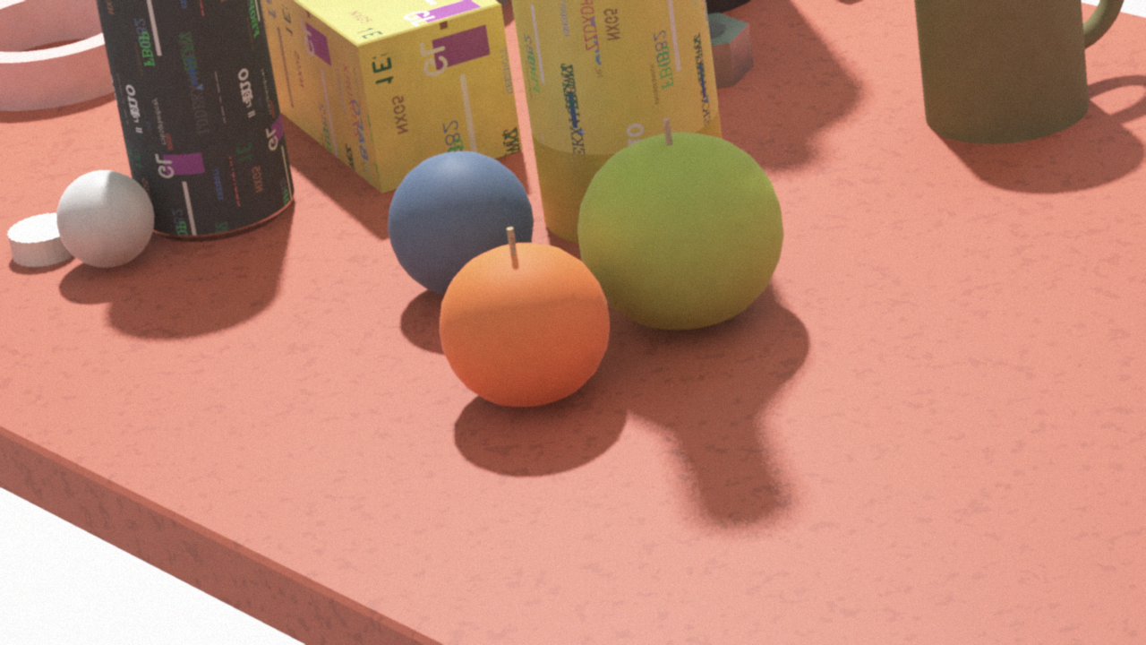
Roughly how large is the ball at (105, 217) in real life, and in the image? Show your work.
Actual size ≈ 3.9 cm
Edge pixels: (105, 170), (105, 267)
Apparent size = 267 - 170 = 97 px
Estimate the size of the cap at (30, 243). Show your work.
Actual size ≈ 2.1 cm
Edge pixels: (11, 249), (58, 236)
Apparent size = √((58 - 11)² + (249 - 236)²) = 49 px
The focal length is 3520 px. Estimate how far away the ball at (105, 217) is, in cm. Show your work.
Distance from the camera = focal length · actual size / apparent size = 3520 · 3.9 / 97 = 141.5 cm
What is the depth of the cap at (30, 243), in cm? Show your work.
Distance from the camera = focal length · actual size / apparent size = 3520 · 2.1 / 49 = 150.9 cm
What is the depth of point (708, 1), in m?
1.616
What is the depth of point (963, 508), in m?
1.176
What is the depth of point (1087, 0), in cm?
330.9
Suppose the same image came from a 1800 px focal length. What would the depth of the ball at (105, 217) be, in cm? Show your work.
Distance from the camera = focal length · actual size / apparent size = 1800 · 3.9 / 97 = 72.4 cm
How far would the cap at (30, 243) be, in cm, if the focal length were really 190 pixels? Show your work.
Distance from the camera = focal length · actual size / apparent size = 190 · 2.1 / 49 = 8.1 cm
